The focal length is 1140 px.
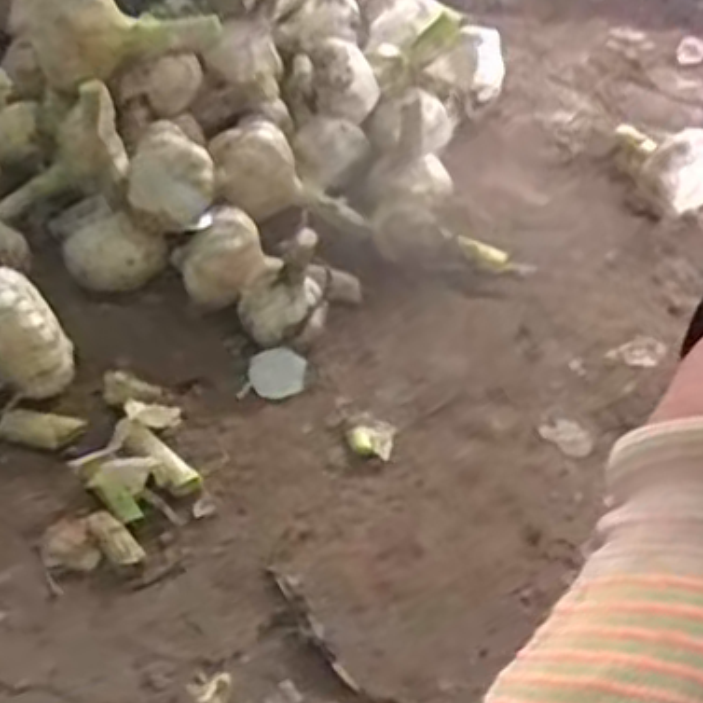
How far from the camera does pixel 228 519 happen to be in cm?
57.6

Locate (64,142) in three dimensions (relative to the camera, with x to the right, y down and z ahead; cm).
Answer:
(-18.2, -13.1, 73.4)

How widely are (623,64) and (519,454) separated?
460 mm

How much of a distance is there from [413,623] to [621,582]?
28.2 centimetres

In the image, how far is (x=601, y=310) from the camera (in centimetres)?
71.0

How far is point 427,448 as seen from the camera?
616mm

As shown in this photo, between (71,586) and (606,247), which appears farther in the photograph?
(606,247)

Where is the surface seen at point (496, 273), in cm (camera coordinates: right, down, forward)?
(9.4, -5.0, 74.9)

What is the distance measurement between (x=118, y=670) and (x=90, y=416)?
0.167 metres

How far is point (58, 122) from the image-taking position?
761 millimetres

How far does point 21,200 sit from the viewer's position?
2.397ft

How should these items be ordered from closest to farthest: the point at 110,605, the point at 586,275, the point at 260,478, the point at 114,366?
the point at 110,605 → the point at 260,478 → the point at 114,366 → the point at 586,275

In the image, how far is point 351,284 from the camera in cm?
72.0

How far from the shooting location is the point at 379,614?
525 mm

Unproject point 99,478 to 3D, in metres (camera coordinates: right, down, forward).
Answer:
(-0.129, 0.065, 0.577)

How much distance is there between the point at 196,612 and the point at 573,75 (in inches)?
23.18

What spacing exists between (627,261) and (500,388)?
163 millimetres

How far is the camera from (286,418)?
63.8cm

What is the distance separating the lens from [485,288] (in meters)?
0.739

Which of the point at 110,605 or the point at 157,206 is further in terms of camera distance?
the point at 157,206

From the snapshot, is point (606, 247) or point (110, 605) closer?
point (110, 605)

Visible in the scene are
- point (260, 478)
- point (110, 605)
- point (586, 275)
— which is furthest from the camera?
point (586, 275)

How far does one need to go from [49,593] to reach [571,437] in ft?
0.936
